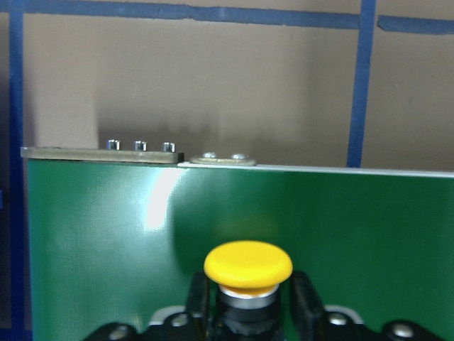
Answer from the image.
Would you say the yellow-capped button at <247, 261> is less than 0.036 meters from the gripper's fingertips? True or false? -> true
